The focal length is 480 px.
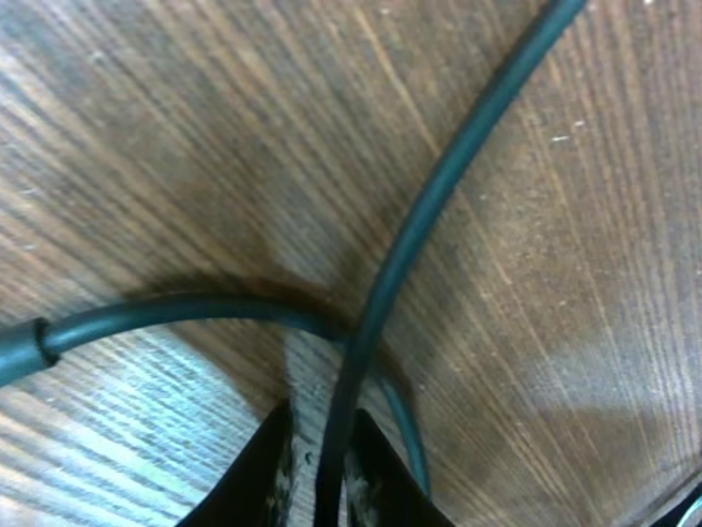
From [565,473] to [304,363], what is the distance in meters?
0.103

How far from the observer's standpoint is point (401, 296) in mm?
86

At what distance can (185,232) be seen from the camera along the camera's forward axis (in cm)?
6.8

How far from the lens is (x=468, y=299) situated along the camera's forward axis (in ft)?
0.303

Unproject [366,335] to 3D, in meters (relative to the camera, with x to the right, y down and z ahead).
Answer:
(0.003, 0.013, 0.086)

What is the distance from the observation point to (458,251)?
85 mm

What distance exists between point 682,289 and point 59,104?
4.95 inches

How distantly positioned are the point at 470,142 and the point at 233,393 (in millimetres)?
60

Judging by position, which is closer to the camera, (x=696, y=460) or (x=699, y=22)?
(x=699, y=22)

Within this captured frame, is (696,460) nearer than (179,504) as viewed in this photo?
No

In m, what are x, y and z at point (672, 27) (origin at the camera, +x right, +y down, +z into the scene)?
(0.048, -0.035, 0.073)

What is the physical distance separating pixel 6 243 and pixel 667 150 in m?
0.107

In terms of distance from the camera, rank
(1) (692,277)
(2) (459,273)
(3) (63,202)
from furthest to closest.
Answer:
(1) (692,277), (2) (459,273), (3) (63,202)

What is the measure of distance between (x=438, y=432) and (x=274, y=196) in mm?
75

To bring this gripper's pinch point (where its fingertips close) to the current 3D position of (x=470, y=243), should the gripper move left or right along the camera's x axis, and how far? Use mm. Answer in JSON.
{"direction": "right", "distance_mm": 27}

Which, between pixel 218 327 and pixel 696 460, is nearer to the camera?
pixel 218 327

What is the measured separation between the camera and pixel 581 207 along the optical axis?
88 millimetres

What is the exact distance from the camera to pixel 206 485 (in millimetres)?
101

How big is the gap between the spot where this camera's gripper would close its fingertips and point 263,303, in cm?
3.4

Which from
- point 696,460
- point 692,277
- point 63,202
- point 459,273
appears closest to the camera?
point 63,202

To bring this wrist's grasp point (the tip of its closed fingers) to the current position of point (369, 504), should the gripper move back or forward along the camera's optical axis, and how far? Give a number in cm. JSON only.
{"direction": "back", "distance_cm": 3.3}

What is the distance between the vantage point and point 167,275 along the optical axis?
0.070 metres

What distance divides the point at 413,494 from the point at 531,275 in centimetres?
5.0

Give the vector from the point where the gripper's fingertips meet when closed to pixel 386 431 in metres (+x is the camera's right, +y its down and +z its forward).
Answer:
(0.014, 0.004, 0.013)

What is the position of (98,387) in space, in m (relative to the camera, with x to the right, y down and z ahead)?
(-0.043, 0.021, 0.078)

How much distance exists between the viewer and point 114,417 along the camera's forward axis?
3.25 inches

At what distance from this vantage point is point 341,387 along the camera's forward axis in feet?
0.295
